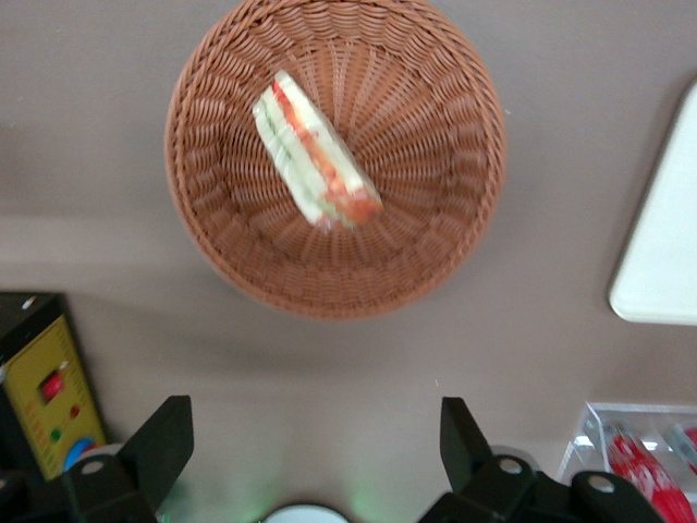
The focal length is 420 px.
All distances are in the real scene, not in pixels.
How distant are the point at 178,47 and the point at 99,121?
10.7 centimetres

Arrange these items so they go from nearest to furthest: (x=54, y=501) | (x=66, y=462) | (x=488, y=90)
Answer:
1. (x=54, y=501)
2. (x=488, y=90)
3. (x=66, y=462)

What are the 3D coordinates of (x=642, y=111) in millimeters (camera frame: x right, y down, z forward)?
(273, -146, 395)

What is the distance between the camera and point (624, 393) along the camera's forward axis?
54.2 cm

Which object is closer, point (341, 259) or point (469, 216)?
point (469, 216)

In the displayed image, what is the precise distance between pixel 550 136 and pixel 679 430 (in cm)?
44.4

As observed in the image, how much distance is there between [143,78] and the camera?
0.387 m

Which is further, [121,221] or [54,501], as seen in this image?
[121,221]

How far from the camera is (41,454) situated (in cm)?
44.7

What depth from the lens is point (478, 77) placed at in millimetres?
342

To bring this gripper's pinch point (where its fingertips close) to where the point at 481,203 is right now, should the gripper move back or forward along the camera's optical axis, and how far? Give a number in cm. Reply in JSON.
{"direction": "forward", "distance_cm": 22.0}

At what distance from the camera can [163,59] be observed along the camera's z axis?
380mm

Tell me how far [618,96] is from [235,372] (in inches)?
20.05

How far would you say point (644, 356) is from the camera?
516 mm

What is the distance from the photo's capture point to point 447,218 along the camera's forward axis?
41.6 cm

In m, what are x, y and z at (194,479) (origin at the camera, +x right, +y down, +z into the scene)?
(-0.231, 0.313, 0.617)

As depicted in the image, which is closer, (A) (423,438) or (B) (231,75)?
(B) (231,75)

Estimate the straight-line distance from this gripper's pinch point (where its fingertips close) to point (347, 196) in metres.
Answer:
0.172

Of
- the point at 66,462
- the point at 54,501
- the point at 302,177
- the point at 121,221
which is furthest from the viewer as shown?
the point at 66,462

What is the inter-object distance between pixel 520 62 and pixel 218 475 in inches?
25.33

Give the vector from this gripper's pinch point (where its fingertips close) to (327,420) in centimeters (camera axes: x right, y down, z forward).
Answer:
(-2.0, 15.2, 40.1)

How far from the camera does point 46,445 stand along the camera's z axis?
0.452 metres

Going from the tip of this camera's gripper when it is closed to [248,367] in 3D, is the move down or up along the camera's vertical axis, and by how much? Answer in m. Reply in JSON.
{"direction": "down", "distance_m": 0.073}

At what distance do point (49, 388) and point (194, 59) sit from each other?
14.97 inches

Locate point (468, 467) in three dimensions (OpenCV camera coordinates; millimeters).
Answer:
(32, 54, 113)

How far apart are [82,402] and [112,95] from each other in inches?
14.25

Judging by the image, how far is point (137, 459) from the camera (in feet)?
0.366
